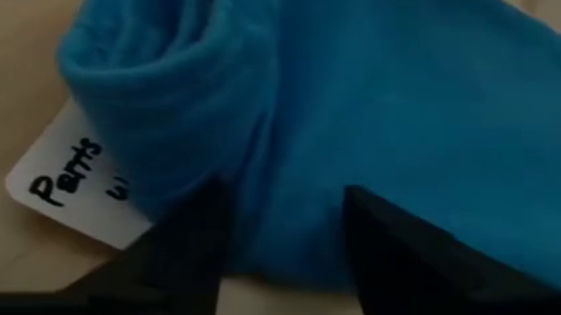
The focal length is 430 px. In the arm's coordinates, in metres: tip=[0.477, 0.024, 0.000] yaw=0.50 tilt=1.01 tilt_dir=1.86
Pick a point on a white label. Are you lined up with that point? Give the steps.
White label: at (75, 185)
Where the gripper would land if lowered straight down: (290, 208)
Offset right in the picture: about -0.052 m
Offset up in the picture: about -0.005 m (measured in the arm's xy plane; from this camera angle, the point appears above the landing spot)
Picture right, in the arm's axes = (cos(yaw), sin(yaw)) = (cos(0.50), sin(0.50)) = (0.878, 0.479)
Picture up, in the arm's axes = (-sin(yaw), cos(yaw)) = (-0.479, 0.878)
Move = offset right * picture right + offset up * picture up = -0.052 * (0.878, 0.479) + (-0.005) * (-0.479, 0.878) = (-0.043, -0.029) m
New position = tip + move = (0.477, 0.024) + (-0.043, -0.029) = (0.434, -0.005) m
Distance to move = sqrt((-0.043)^2 + (-0.029)^2) = 0.052 m
Lined up (within 0.02 m)? 0.052 >= 0.02, so no
